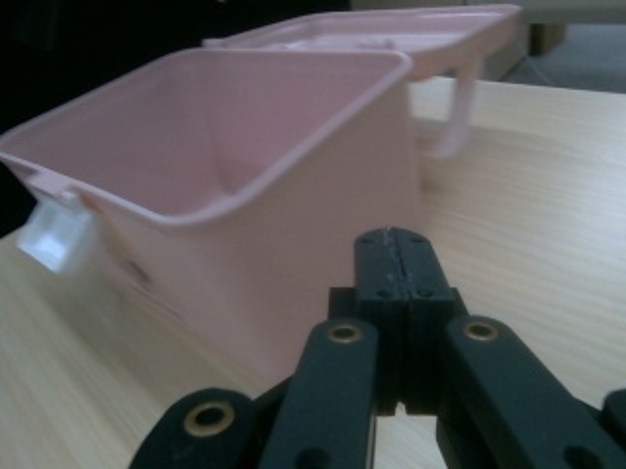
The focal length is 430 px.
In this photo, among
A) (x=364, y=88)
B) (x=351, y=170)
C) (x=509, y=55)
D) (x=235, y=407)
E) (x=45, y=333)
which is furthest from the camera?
(x=509, y=55)

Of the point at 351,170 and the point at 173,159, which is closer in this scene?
the point at 351,170

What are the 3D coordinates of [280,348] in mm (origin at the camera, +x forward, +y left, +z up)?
(211, 15, -56)

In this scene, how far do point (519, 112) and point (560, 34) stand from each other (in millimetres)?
2078

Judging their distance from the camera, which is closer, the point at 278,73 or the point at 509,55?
the point at 278,73

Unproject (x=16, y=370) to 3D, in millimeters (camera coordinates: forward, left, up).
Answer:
(305, 200, -92)

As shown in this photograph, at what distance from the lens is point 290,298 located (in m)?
0.20

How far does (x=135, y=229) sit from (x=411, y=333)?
14.3 centimetres

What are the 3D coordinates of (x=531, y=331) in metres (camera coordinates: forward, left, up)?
(0.224, -0.120, -0.053)

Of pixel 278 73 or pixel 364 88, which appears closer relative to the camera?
pixel 364 88

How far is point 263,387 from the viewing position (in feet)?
0.80

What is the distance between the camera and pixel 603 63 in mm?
1736

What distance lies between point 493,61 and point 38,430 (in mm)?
1935

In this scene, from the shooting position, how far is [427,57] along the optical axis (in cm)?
24.8

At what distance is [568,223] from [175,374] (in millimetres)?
274

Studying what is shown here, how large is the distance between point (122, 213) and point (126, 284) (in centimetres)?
12.9

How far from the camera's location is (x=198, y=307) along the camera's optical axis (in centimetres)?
21.8

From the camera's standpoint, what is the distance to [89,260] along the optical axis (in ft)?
1.25

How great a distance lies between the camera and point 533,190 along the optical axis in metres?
0.31

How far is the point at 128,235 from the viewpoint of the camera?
20.1 centimetres

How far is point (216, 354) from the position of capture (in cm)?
27.0

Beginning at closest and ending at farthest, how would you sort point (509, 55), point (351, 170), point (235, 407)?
1. point (235, 407)
2. point (351, 170)
3. point (509, 55)

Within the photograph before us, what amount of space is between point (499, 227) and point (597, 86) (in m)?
1.76
